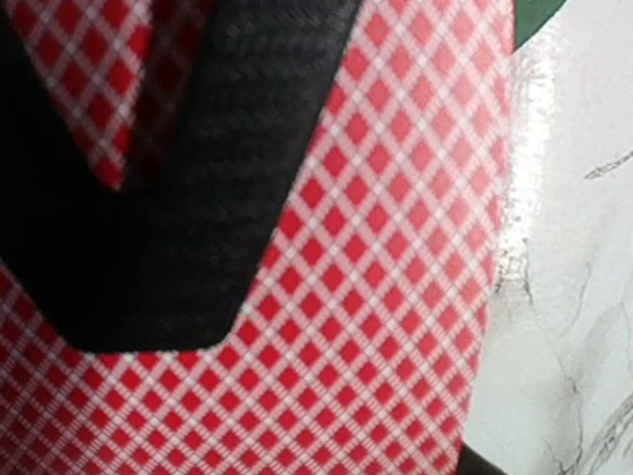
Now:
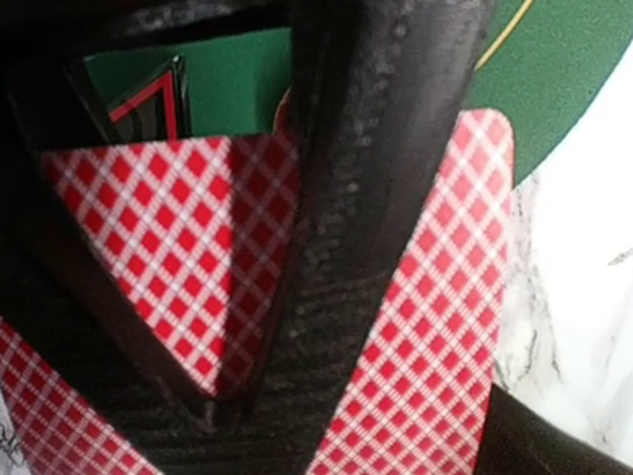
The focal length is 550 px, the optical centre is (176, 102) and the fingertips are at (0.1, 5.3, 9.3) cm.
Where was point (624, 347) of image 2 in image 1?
[599, 277]
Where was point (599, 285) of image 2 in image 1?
[576, 198]
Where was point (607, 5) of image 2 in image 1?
out of view
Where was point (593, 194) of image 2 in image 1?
[571, 95]
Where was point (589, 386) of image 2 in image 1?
[562, 318]
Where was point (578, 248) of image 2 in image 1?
[555, 152]
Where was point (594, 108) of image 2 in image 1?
[572, 3]
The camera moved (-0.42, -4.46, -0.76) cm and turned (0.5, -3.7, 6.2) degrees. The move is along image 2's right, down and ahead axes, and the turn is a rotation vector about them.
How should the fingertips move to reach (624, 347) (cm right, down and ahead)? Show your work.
In image 1: (599, 277)
Lens distortion: too large to triangulate
Depth ≈ 14.0 cm
Right of the camera ≈ 16.3 cm
Down from the camera ≈ 8.9 cm
Offset = (right, down, depth) − fingertips = (16.3, 8.9, 14.0) − (0.1, 5.3, 9.3) = (16.2, 3.6, 4.7) cm
Between the fingers? no
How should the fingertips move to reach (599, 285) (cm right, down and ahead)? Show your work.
In image 1: (576, 198)
Lens distortion: too large to triangulate
Depth ≈ 14.2 cm
Right of the camera ≈ 14.5 cm
Down from the camera ≈ 6.3 cm
Offset = (right, down, depth) − fingertips = (14.5, 6.3, 14.2) − (0.1, 5.3, 9.3) = (14.4, 1.0, 4.9) cm
Between the fingers? no
